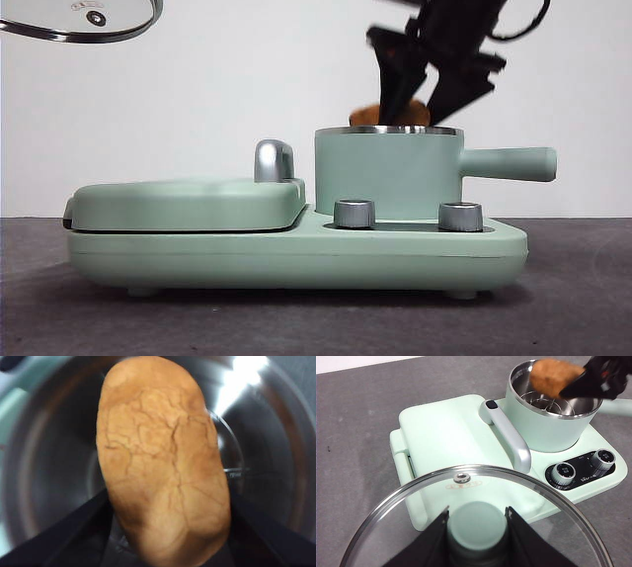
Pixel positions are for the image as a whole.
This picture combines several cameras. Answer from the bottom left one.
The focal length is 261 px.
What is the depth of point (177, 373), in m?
0.111
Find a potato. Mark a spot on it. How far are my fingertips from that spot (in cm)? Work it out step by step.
Where the fingertips would meet: at (168, 494), depth ≈ 12.3 cm
Potato: at (162, 462), depth ≈ 9.6 cm
Forward = object depth − fingertip depth = 9.6 − 12.3 = -2.7 cm
Right of the fingertips ≈ -0.3 cm
Down from the fingertips ≈ -1.9 cm
Straight-line distance = √(forward² + right² + down²) = √((-2.7)² + (-0.3)² + (-1.9)²) = 3.3 cm
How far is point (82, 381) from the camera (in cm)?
15.5
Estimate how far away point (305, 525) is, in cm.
12.2
